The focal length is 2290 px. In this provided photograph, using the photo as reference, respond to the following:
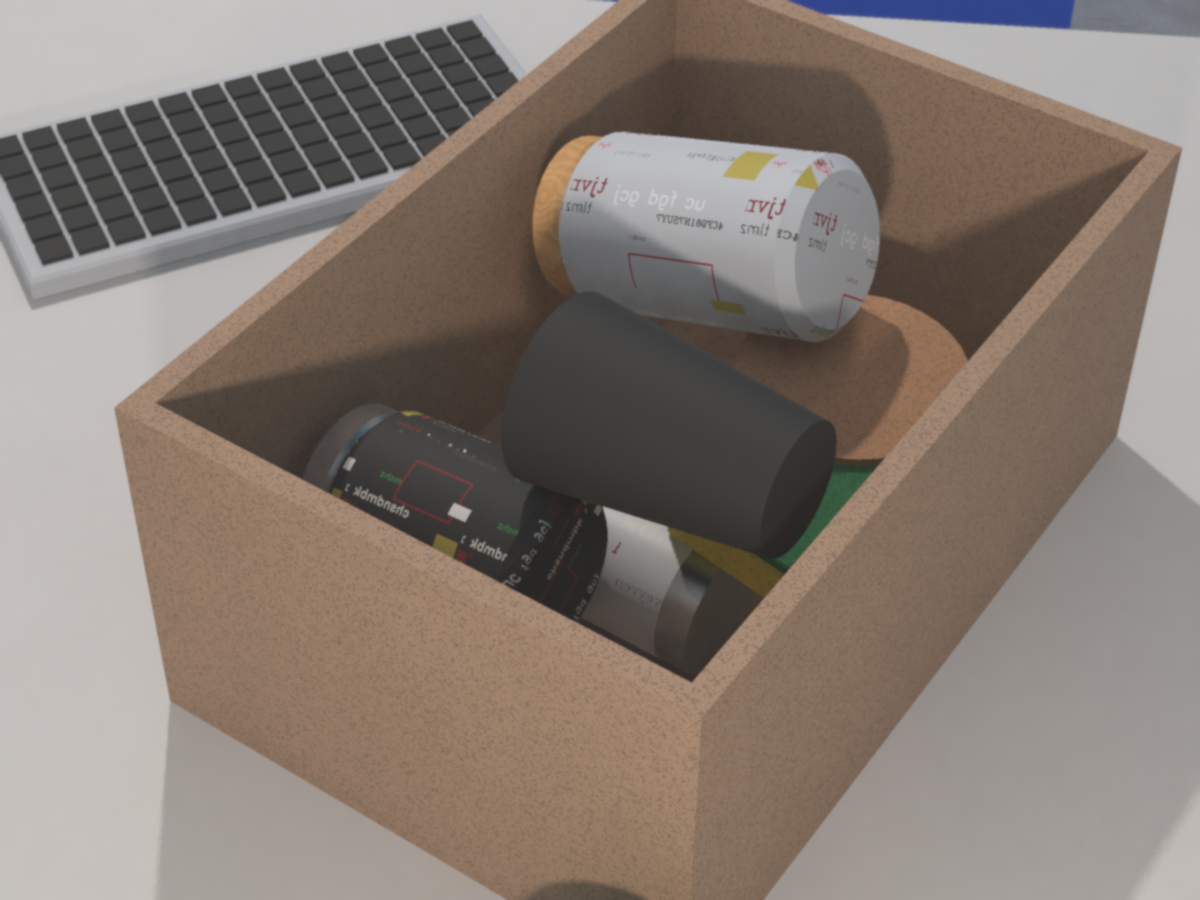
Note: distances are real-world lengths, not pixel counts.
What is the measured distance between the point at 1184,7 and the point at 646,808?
1.962 m

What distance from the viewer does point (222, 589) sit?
887mm

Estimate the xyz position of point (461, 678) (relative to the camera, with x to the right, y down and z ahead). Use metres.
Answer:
(-0.050, 0.082, 0.822)

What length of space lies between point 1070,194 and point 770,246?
166mm

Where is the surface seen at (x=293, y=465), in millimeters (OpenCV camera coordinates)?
(-128, 6, 958)

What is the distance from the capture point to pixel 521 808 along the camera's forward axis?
2.795 ft

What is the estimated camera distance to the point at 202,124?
1.240 m

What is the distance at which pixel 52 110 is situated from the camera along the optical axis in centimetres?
127.7

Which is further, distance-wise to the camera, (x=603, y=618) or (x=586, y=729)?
(x=603, y=618)

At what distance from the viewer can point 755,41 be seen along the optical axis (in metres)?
1.066

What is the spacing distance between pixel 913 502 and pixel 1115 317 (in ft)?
0.643

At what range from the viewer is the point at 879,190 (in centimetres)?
107.5

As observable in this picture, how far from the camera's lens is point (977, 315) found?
1085mm

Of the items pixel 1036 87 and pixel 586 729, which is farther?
pixel 1036 87

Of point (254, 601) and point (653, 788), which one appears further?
point (254, 601)

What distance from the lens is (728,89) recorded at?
3.588 ft

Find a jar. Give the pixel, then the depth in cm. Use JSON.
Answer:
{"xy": [710, 232], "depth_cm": 94.2}

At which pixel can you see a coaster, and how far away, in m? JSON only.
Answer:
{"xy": [861, 374], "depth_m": 0.973}

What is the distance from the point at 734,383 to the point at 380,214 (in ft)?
0.593
